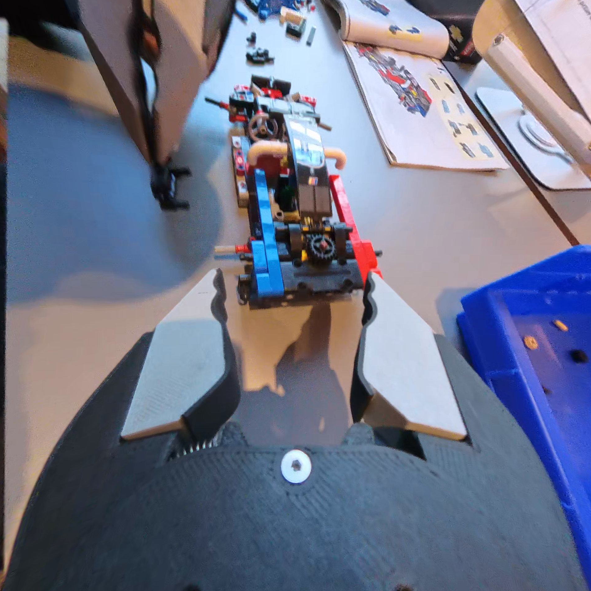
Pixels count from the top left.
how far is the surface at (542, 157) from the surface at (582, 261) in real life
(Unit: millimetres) Looks like 368 mm.
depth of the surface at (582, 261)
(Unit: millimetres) Roughly 165 mm.
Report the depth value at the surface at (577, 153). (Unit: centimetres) 30.3 cm.
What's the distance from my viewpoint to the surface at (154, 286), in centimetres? Somewhere near 18.2 cm.
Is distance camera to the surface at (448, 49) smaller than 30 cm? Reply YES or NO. NO
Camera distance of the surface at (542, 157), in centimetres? It's about 39.9 cm away.
